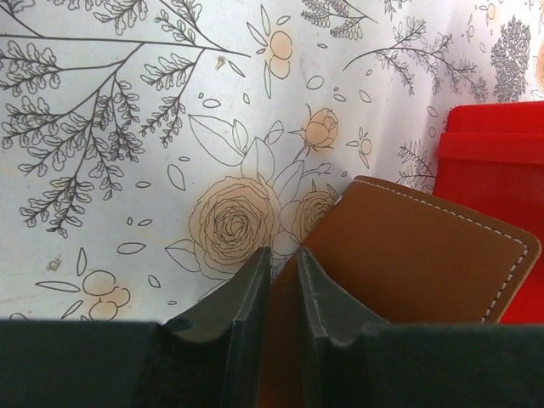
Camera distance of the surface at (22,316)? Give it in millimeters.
108mm
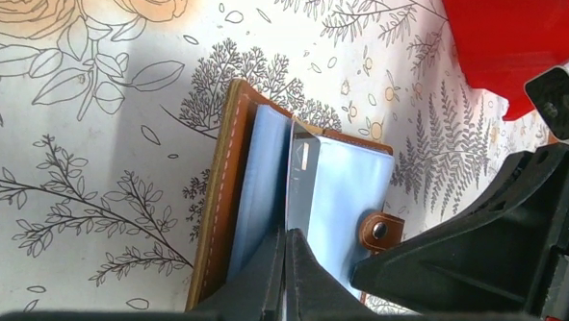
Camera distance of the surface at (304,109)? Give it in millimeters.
193mm
